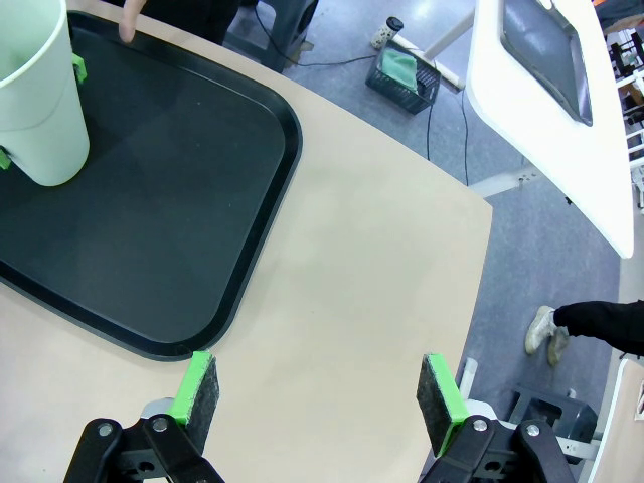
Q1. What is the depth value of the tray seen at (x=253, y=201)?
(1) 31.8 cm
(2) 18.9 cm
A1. 1

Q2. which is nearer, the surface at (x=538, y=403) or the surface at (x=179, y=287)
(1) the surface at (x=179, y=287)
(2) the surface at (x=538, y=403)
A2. 1

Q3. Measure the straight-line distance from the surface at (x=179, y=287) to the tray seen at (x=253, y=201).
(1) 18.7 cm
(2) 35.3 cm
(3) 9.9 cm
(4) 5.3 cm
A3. 3

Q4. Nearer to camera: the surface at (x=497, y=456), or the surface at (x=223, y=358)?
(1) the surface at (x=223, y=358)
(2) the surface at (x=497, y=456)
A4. 2

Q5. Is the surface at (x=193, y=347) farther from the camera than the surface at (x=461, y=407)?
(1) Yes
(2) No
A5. 1

